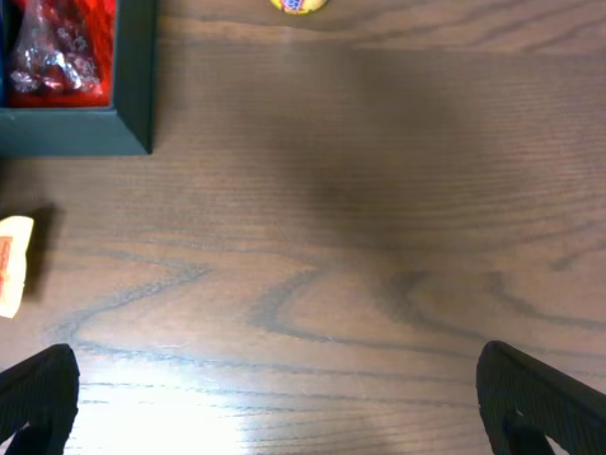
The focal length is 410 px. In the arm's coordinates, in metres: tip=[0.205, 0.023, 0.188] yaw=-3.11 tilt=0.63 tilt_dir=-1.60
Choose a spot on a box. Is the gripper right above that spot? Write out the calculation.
Box: pixel (104, 131)
Going straight down, the gripper lands at: (261, 331)
Error right in the picture ≈ -0.101 m
Error up in the picture ≈ 0.125 m
Picture right, in the arm's axes = (cos(yaw), sin(yaw)) = (cos(-3.11), sin(-3.11)) = (-1.000, -0.032)
Picture up, in the arm's axes = (-sin(yaw), cos(yaw)) = (0.032, -1.000)
Move = error right × picture right + error up × picture up = -0.101 × (-1.000, -0.032) + 0.125 × (0.032, -1.000) = (0.105, -0.122) m
Goal = tip + move = (0.205, 0.023) + (0.105, -0.122) = (0.310, -0.099) m
Distance to move = √(0.105² + (-0.122)²) = 0.161 m
Lined up (within 0.02 m)? 0.161 ≥ 0.02, so no
